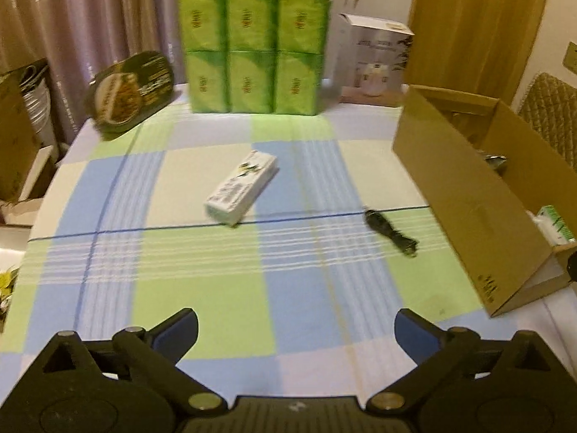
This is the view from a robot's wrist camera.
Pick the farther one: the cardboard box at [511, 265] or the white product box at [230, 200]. the white product box
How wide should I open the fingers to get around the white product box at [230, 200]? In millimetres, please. 45 mm
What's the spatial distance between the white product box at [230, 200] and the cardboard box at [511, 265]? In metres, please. 0.332 m
